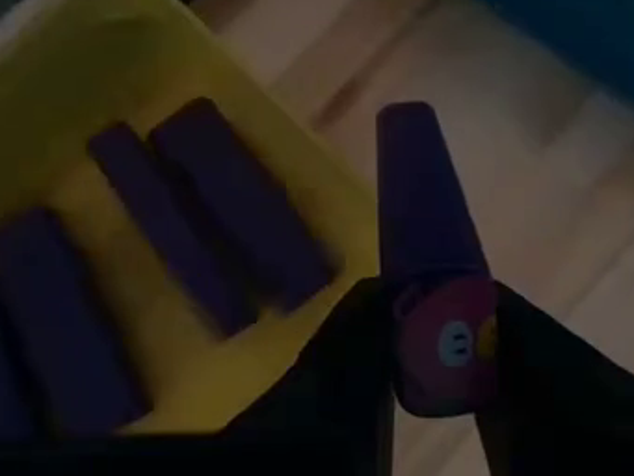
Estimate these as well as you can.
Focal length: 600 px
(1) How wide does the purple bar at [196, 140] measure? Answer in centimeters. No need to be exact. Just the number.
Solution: 2
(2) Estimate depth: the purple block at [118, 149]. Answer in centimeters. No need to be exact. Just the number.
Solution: 19
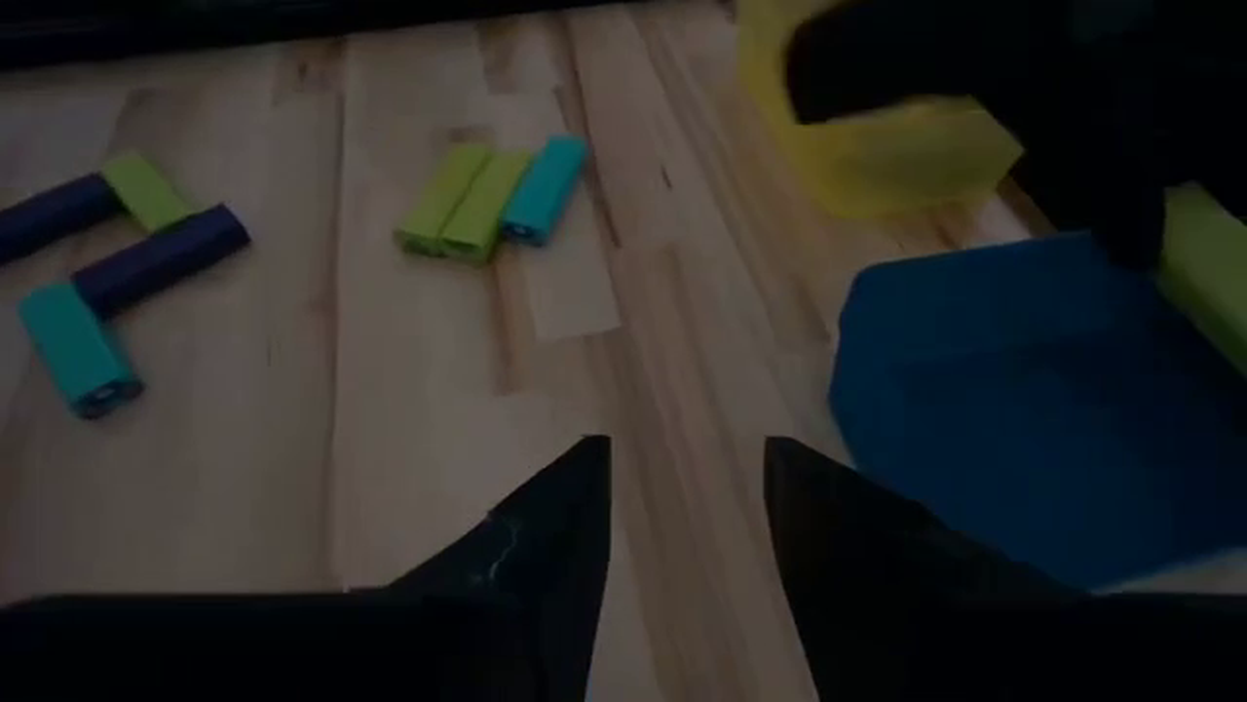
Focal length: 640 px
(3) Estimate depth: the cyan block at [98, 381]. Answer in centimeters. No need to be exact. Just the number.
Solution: 27
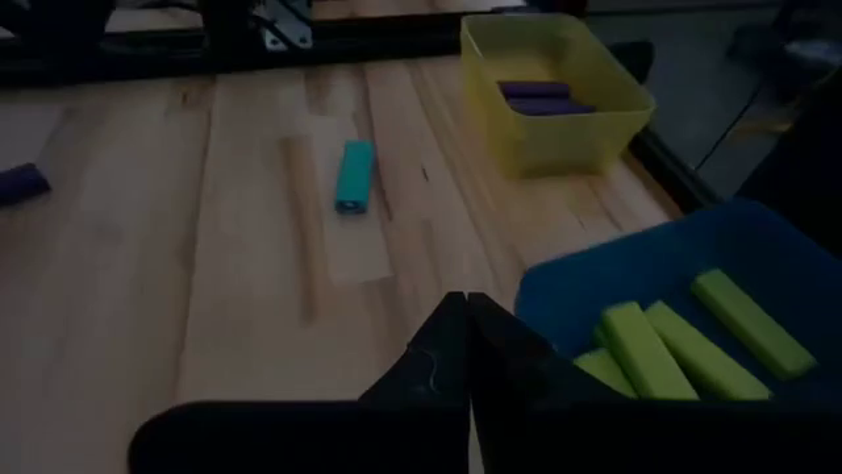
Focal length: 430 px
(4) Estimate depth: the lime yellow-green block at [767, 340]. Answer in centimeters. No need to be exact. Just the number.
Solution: 26
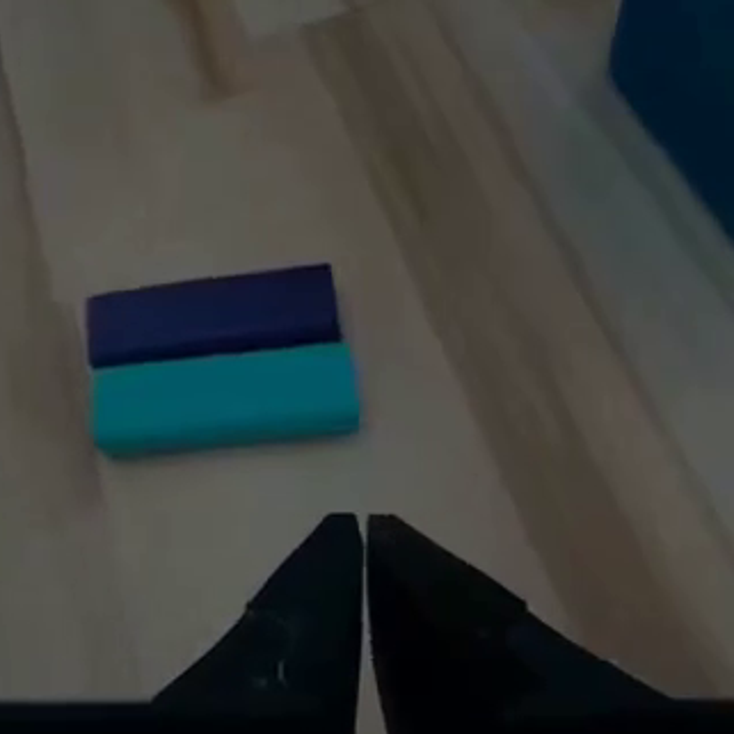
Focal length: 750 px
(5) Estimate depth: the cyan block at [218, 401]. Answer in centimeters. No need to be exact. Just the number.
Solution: 21
